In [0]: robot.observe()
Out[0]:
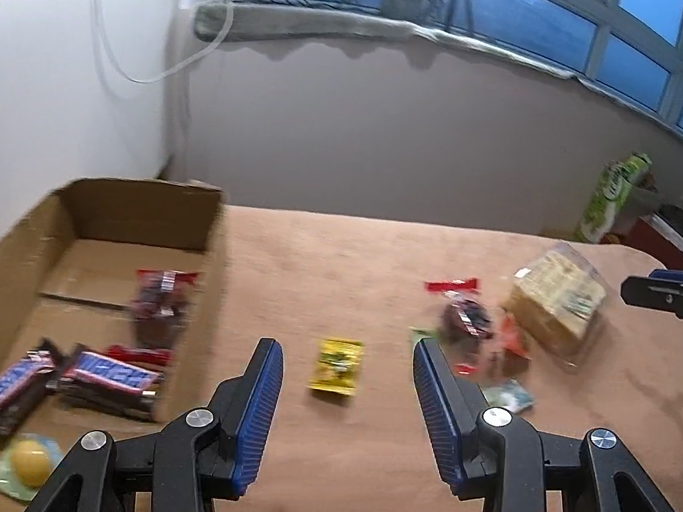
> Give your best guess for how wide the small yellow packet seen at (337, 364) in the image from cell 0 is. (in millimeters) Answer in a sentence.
The small yellow packet seen at (337, 364) in the image from cell 0 measures 29 mm across.
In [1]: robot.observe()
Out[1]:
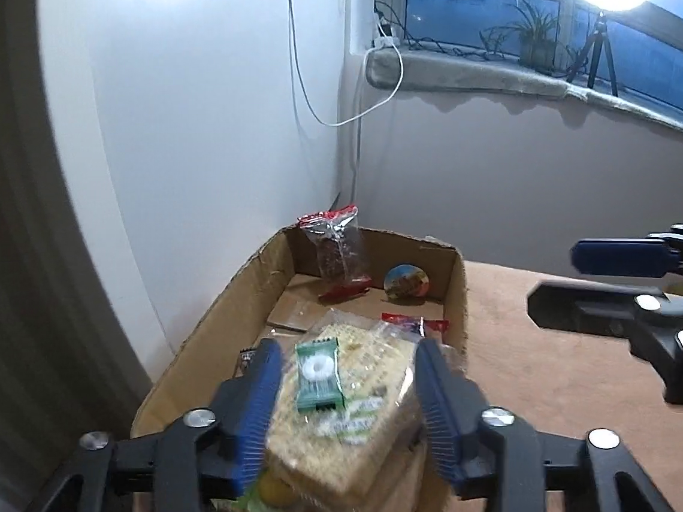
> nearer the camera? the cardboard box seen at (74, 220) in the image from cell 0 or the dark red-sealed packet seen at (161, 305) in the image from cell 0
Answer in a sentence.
In the depth comparison of the cardboard box seen at (74, 220) in the image from cell 0 and the dark red-sealed packet seen at (161, 305) in the image from cell 0, the closer one is the dark red-sealed packet.
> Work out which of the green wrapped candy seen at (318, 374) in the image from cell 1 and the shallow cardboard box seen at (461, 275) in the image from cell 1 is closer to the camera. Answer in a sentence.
Comparing the green wrapped candy seen at (318, 374) in the image from cell 1 and the shallow cardboard box seen at (461, 275) in the image from cell 1, the smaller distance from the camera belongs to the green wrapped candy.
